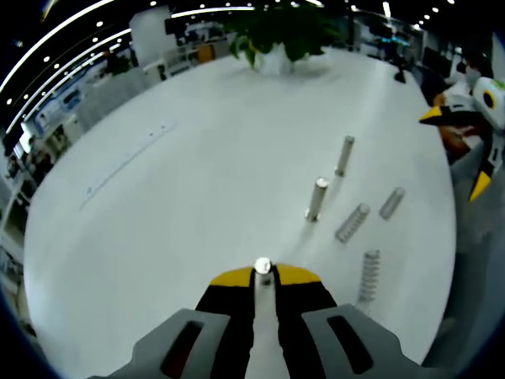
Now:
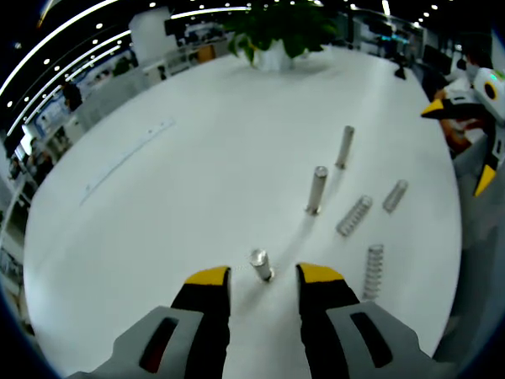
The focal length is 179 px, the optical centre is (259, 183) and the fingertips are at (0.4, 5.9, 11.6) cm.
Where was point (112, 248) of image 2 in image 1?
[115, 252]
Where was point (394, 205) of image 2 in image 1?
[391, 212]
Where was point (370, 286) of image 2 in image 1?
[367, 289]
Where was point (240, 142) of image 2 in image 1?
[241, 148]
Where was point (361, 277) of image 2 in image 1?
[358, 281]
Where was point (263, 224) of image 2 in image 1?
[264, 230]
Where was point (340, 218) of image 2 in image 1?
[338, 225]
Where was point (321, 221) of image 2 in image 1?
[320, 227]
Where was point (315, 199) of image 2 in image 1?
[315, 207]
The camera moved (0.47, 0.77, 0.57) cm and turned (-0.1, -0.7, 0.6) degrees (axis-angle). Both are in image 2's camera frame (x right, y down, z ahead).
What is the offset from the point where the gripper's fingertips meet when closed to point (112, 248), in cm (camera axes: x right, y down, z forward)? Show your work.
Same point in image 1: (115, 252)
Lens distortion: too large to triangulate
Depth: about 16.5 cm
Right of the camera: about -19.5 cm
Down from the camera: about 8.7 cm
From the fingertips = (right, down, depth) - fingertips = (-19.5, 8.7, 16.5) - (0.4, 5.9, 11.6) = (-19.9, 2.8, 4.9) cm
Would the fingertips close on that exact spot? no
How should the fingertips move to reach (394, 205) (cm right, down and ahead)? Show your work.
Same point in image 1: (391, 212)
Lens distortion: too large to triangulate
Depth: about 16.0 cm
Right of the camera: about 15.4 cm
Down from the camera: about 2.5 cm
From the fingertips = (right, down, depth) - fingertips = (15.4, 2.5, 16.0) - (0.4, 5.9, 11.6) = (15.0, -3.4, 4.4) cm
Would the fingertips close on that exact spot? no
